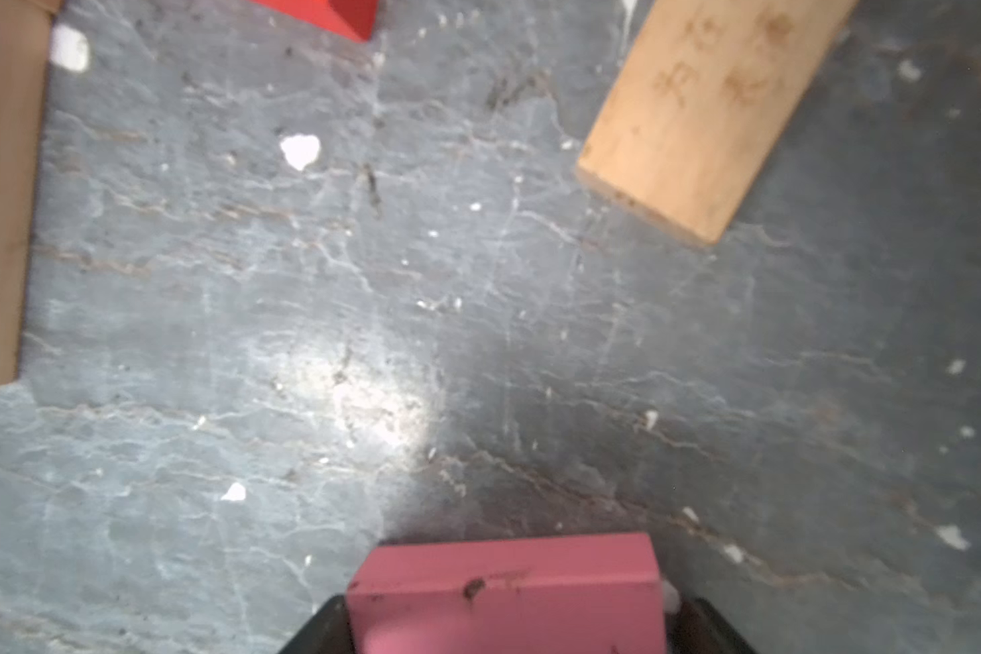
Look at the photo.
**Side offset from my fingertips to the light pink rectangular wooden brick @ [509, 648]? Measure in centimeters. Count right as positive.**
-0.3

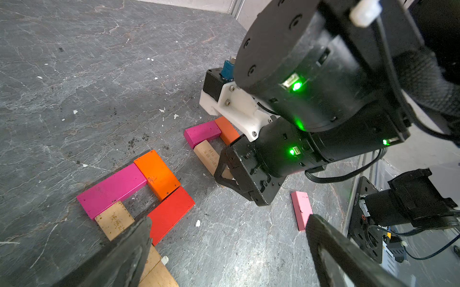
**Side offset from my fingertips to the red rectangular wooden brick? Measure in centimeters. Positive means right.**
-6.7

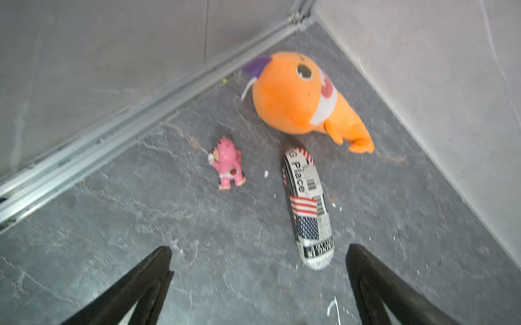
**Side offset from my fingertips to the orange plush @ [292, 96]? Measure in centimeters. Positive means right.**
4.0

